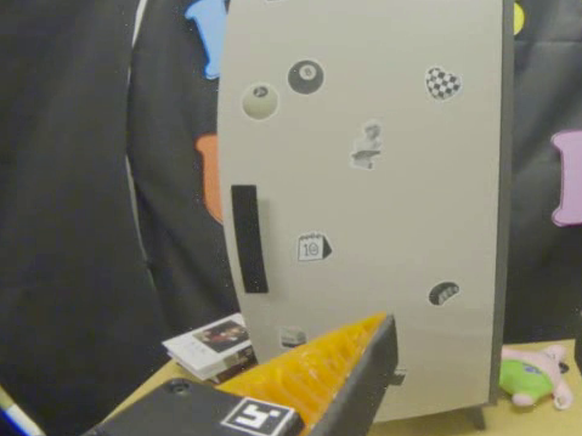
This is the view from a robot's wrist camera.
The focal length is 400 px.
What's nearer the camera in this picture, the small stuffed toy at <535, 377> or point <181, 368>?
small stuffed toy at <535, 377>

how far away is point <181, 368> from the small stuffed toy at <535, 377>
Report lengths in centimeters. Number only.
86.6

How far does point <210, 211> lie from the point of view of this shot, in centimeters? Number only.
127.5

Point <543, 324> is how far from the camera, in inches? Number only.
39.7

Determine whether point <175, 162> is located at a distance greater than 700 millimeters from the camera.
yes

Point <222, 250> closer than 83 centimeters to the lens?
no

